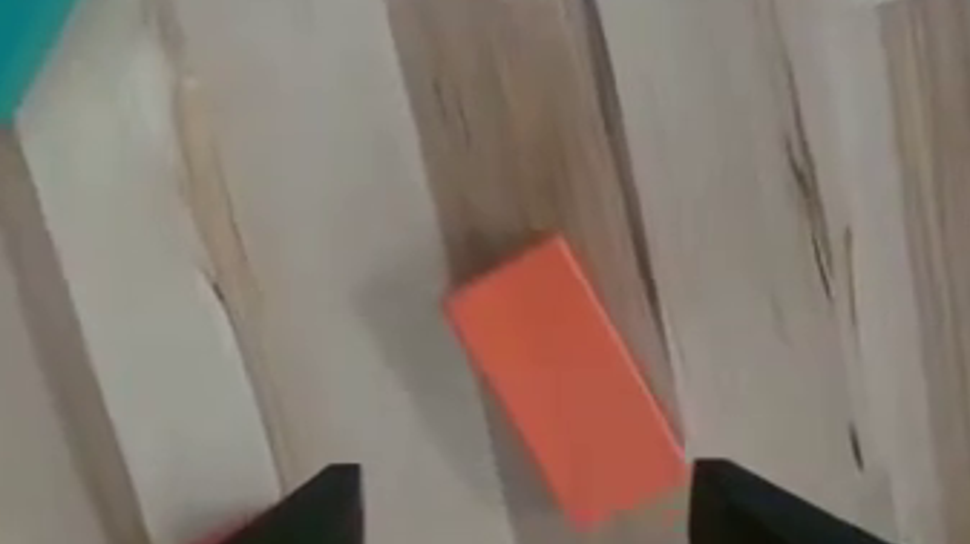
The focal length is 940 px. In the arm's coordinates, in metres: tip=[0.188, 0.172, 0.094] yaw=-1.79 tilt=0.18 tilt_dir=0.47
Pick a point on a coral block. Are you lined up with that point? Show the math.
Coral block: at (568, 375)
Going straight down, the gripper lands at: (552, 329)
Gap right in the picture ~ 0.004 m
Gap up in the picture ~ -0.009 m
Picture right, in the arm's axes = (cos(yaw), sin(yaw)) = (cos(-1.79), sin(-1.79)) = (-0.217, -0.976)
Picture up, in the arm's axes = (-sin(yaw), cos(yaw)) = (0.976, -0.217)
Move = gap right * picture right + gap up * picture up = 0.004 * (-0.217, -0.976) + (-0.009) * (0.976, -0.217) = (-0.010, -0.002) m
Goal = tip + move = (0.188, 0.172) + (-0.010, -0.002) = (0.178, 0.170) m
Distance to move = sqrt((-0.010)**2 + (-0.002)**2) = 0.010 m
Lined up (within 0.02 m)? 0.010 < 0.02, so yes
